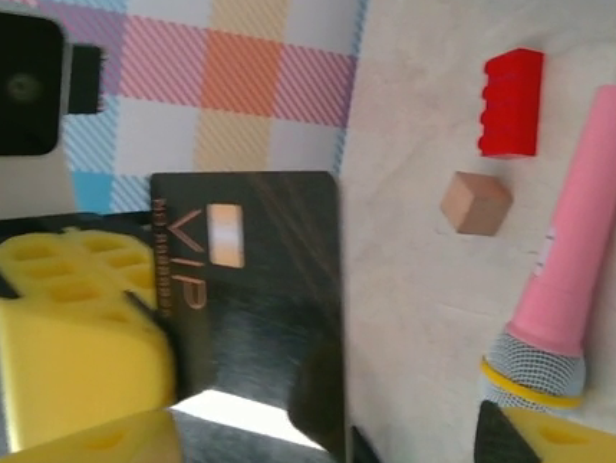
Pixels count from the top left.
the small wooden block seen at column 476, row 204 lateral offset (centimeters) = right: 9
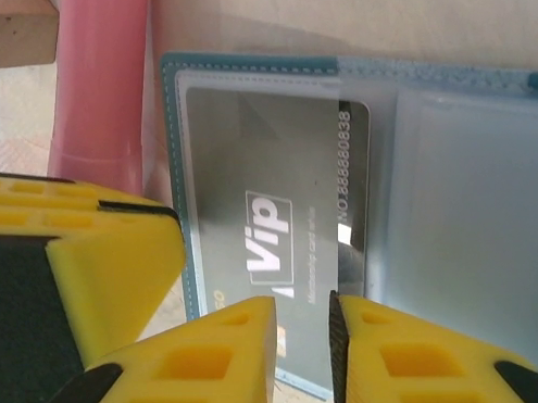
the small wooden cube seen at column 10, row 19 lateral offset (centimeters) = left: 13
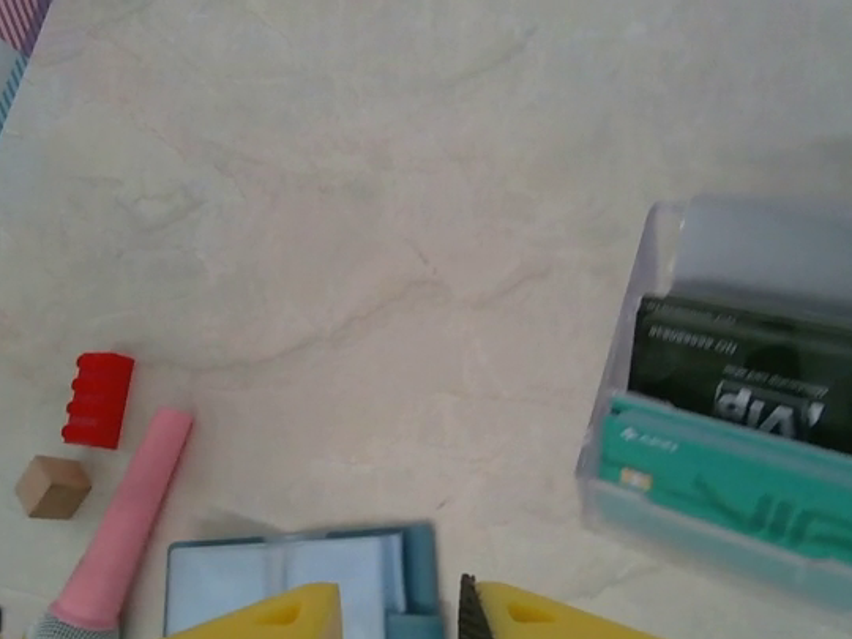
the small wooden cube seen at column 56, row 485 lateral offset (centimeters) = left: 22
